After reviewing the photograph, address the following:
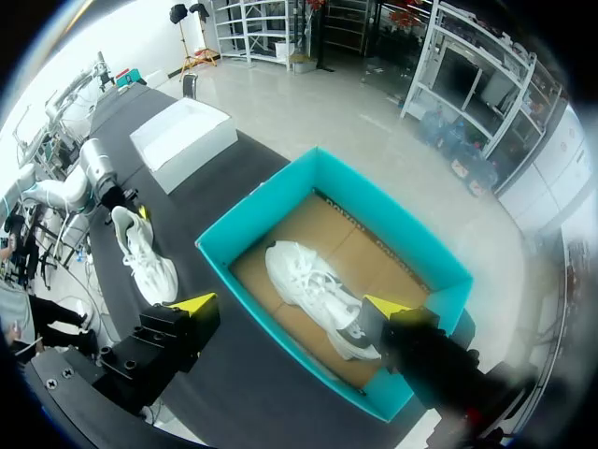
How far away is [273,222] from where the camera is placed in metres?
0.44

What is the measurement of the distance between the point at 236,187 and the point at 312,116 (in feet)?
5.95

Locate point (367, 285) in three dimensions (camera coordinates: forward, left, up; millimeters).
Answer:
(388, -161, -126)

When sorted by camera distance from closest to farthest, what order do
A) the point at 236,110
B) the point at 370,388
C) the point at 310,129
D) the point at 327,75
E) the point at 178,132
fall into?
1. the point at 370,388
2. the point at 178,132
3. the point at 310,129
4. the point at 236,110
5. the point at 327,75

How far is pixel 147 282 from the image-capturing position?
32.2 centimetres

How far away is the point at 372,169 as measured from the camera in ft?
5.12

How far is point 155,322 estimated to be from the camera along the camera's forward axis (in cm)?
6.1

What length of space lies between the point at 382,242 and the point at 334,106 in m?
2.20

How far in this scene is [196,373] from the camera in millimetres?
303

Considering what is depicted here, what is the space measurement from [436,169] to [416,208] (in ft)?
2.23

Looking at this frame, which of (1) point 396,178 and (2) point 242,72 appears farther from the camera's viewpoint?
(2) point 242,72

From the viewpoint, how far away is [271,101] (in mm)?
2072

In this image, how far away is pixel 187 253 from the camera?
0.43 meters

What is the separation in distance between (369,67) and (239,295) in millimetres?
4197

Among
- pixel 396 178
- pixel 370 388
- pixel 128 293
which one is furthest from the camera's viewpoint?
pixel 396 178

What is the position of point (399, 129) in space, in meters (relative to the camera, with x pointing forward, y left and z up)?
(1.846, -1.243, 1.130)

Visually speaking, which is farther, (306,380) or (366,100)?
(366,100)

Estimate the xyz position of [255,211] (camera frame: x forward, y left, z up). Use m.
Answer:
(0.353, 0.067, 0.027)

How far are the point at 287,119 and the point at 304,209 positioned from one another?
5.872 feet

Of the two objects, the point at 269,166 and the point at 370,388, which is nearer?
the point at 370,388

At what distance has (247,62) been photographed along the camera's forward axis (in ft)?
9.73

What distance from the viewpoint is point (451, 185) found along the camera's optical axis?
59.30 inches

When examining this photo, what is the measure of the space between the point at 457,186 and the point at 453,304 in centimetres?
200.0
